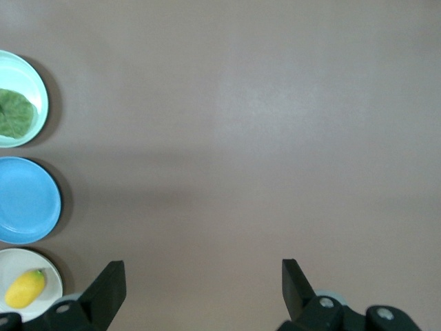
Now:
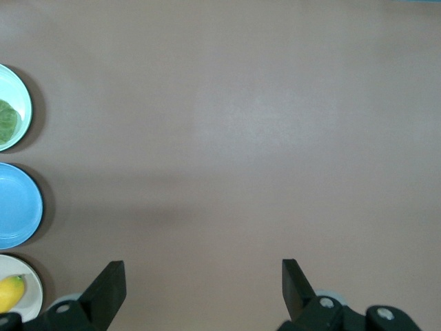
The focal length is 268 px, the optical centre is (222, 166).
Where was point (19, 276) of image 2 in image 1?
[39, 271]
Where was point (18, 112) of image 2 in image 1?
[34, 105]
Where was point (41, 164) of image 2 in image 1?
[58, 159]
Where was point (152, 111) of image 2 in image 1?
[172, 105]
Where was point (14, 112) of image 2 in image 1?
[30, 105]
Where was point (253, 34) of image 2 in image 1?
[281, 23]
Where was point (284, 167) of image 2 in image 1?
[308, 166]
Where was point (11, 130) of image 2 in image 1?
[27, 124]
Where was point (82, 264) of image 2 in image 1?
[100, 259]
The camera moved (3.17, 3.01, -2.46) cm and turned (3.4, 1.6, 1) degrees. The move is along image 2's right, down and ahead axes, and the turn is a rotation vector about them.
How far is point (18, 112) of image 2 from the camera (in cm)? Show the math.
Same point in image 1: (34, 105)
Lens distortion: small
With the camera's turn undone = (34, 105) rotated by (-3.4, -1.6, -1) degrees = (24, 124)
Disparity in y = 124 − 112 = 12 px
Pixels from centre = 124 − 166 = -42 px
Depth = (focal length × move down − pixels from centre × move ahead) / disparity = (268 × 3.01 − (-42) × (-2.46)) / 12 = (806.68 − 103.32) / 12 = 703.36 / 12 = 58.6 cm
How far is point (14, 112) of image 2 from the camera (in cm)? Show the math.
Same point in image 1: (30, 105)
Lens distortion: small
With the camera's turn undone = (30, 105) rotated by (-3.4, -1.6, -1) degrees = (20, 124)
Disparity in y = 124 − 112 = 12 px
Pixels from centre = 124 − 166 = -42 px
Depth = (focal length × move down − pixels from centre × move ahead) / disparity = (268 × 3.01 − (-42) × (-2.46)) / 12 = (806.68 − 103.32) / 12 = 703.36 / 12 = 58.6 cm
